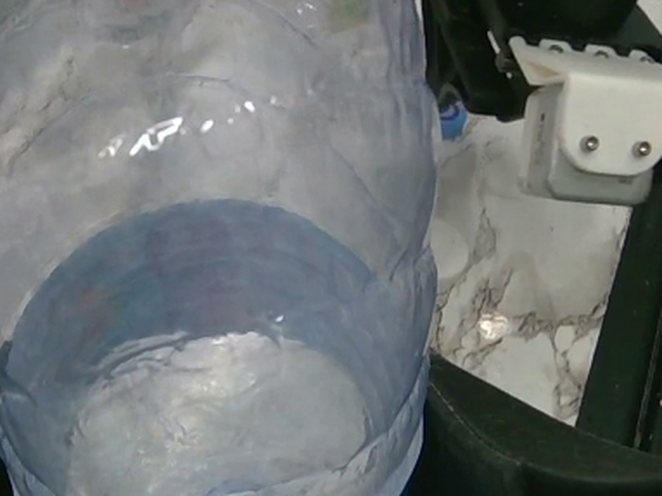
**Question:** how about the point at 595,101, is it farther than 170 mm from the camera
Return a boolean.
**Answer:** true

**Question:** how about the point at 227,386, is it farther than 180 mm from the camera
Return a boolean.
**Answer:** false

**Question:** how about the point at 643,38, is it farther than 500 mm from the camera
Return a boolean.
**Answer:** false

**Question:** how about the point at 52,223, is it farther than 100 mm from the camera
Return a boolean.
**Answer:** false

**Question:** how about the point at 71,204, is it farther than 40 mm from the camera
Return a boolean.
**Answer:** true

**Question:** how about the point at 628,244, is it farther than 600 mm from the camera
Return a boolean.
**Answer:** false

**Question:** Determine whether the point at 275,451 is positioned at a distance of less than 120 mm from the camera. Return a boolean.
**Answer:** true

